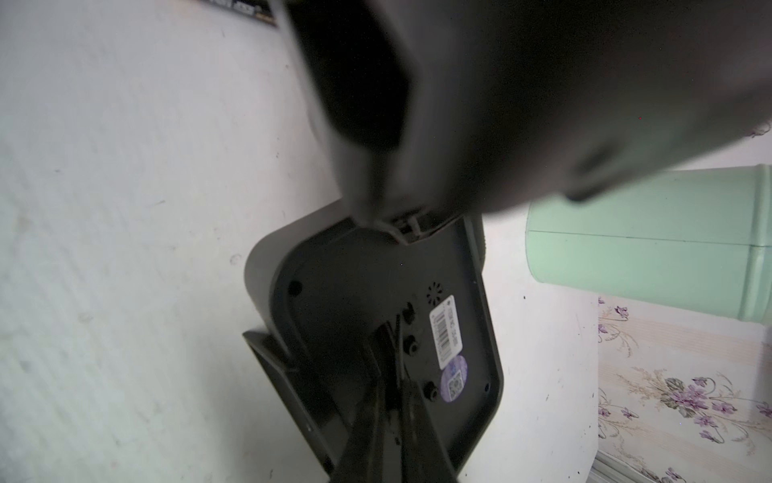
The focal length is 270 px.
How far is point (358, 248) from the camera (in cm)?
9.9
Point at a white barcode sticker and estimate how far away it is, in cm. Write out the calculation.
Pixel: (443, 317)
Edge pixels: (441, 303), (451, 359)
Size in pixels = √((451 − 441)² + (359 − 303)²) = 57 px
Physical size ≈ 3.0 cm
Distance = focal length × physical size / size in pixels = 270 × 3.0 / 57 = 14.2 cm
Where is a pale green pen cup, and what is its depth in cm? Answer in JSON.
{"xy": [671, 240], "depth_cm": 18.8}
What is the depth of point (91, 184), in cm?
8.0
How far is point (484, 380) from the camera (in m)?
0.164
